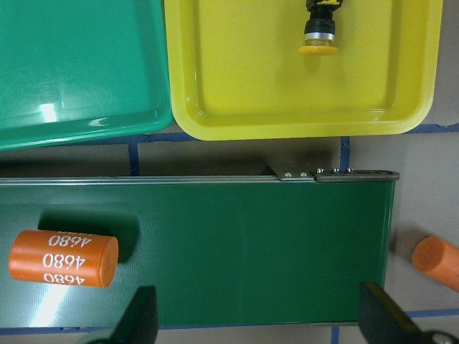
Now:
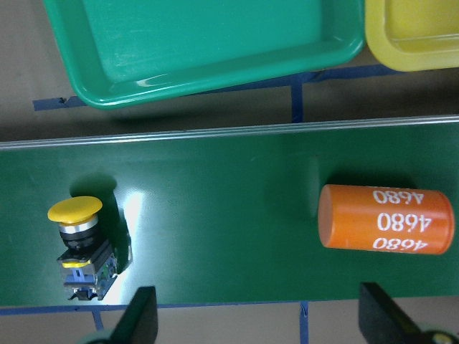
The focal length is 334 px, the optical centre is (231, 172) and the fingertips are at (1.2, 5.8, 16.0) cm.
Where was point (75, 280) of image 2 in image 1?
out of view
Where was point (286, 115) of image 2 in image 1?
[122, 167]
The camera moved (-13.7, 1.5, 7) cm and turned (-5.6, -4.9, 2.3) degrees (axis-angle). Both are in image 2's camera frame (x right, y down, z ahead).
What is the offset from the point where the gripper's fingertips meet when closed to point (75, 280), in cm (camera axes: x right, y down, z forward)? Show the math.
Match in image 1: out of view, so can't triangulate
Depth by eye ≈ 25.8 cm
Right of the camera = (x - centre x) × depth / focal length = (75 - 231) × 25.8 / 334 = -12.1 cm
Down from the camera = (y - centre y) × depth / focal length = (280 - 172) × 25.8 / 334 = 8.3 cm
From the fingertips = (right, down, depth) - fingertips = (-12.1, 8.3, 25.8) - (1.2, 5.8, 16.0) = (-13.3, 2.5, 9.8) cm
Between the fingers? no
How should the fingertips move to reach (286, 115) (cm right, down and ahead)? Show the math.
Match in image 1: (122, 167)
Lens distortion: small
Corrected for the turn = (122, 167) rotated by (5.6, 4.9, -2.3) degrees = (152, 138)
Disparity in x = 152 - 286 = -134 px
Pixels from centre = 152 - 231 = -79 px
Depth = (focal length × move right - pixels from centre × move ahead) / disparity = (334 × (-13.7) - (-79) × 7) / (-134) = (-4575.8 - (-553)) / (-134) = -4022.8 / (-134) = 30.0 cm
Right of the camera = (x - centre x) × depth / focal length = (286 - 231) × 30.0 / 334 = 4.9 cm
Down from the camera = (y - centre y) × depth / focal length = (115 - 172) × 30.0 / 334 = -5.1 cm
From the fingertips = (right, down, depth) - fingertips = (4.9, -5.1, 30.0) - (1.2, 5.8, 16.0) = (3.7, -10.9, 14.0) cm
Between the fingers? no
